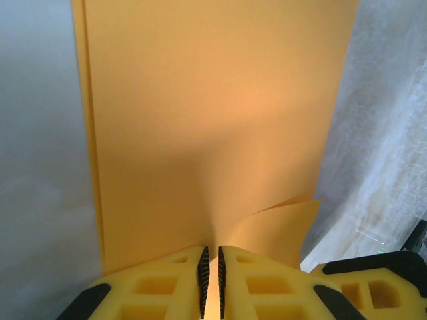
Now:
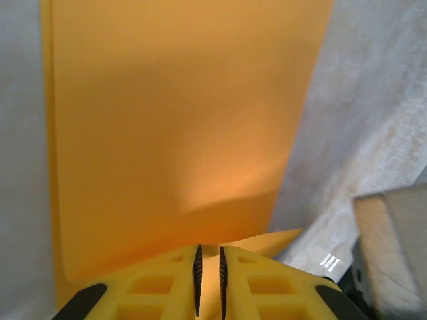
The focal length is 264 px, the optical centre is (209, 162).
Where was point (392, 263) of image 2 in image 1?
out of view
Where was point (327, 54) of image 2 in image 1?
[362, 110]
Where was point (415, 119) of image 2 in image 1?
out of view
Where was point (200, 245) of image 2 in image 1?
on the gripper
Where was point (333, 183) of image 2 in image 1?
[363, 215]
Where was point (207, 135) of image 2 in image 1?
[271, 196]
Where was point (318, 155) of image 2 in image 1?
[352, 193]
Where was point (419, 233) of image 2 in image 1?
out of view
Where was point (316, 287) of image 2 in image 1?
on the gripper
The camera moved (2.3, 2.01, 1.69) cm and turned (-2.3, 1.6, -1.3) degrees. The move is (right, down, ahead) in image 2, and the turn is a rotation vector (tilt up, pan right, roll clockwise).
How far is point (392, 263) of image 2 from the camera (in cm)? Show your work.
Match in image 1: out of view, so can't triangulate
Estimated depth ≈ 6.9 cm
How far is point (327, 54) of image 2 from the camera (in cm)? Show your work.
Match in image 1: (362, 110)
Lens distortion: small
With the camera's turn undone = (362, 110) rotated by (2.3, -1.6, 1.3) degrees = (355, 103)
Disparity in y = 103 − 54 = 49 px
Pixels from centre = 103 − 162 = -59 px
Depth = (focal length × move down − pixels from centre × move ahead) ÷ disparity = (264 × 2.01 − (-59) × 1.69) ÷ 49 = (530.64 − (-99.71)) ÷ 49 = 630.35 ÷ 49 = 12.9 cm
